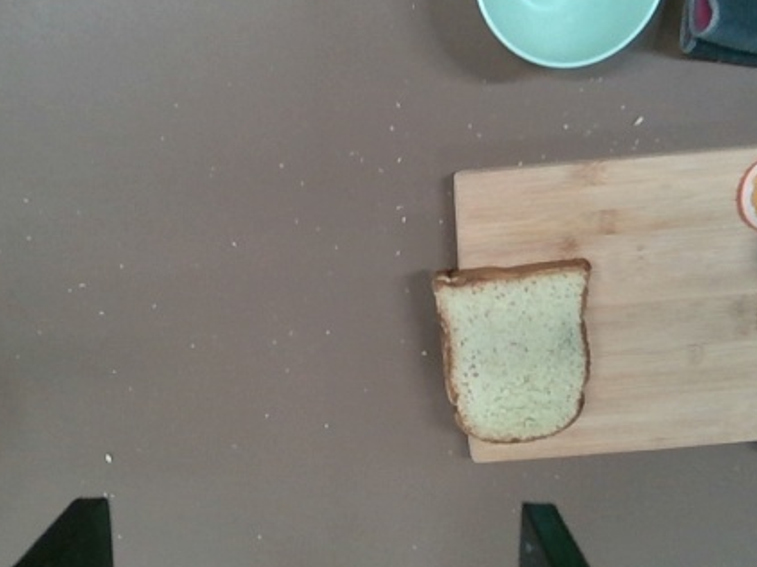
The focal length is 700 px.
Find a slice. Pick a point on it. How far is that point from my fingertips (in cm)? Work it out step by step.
Where the fingertips would meet: pixel (322, 519), depth: about 16.4 cm
Slice: pixel (517, 357), depth: about 52.0 cm
Forward = object depth - fingertip depth = 52.0 - 16.4 = 35.6 cm
Right of the fingertips: about 12.2 cm
Down from the fingertips: about 0.9 cm
Distance = sqrt(forward^2 + right^2 + down^2) = sqrt(35.6^2 + 12.2^2 + 0.9^2) = 37.6 cm
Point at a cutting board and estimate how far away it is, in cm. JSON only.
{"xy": [677, 295], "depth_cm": 52.2}
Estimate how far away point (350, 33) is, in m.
0.49
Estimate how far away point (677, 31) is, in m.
0.48
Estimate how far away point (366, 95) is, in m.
0.50
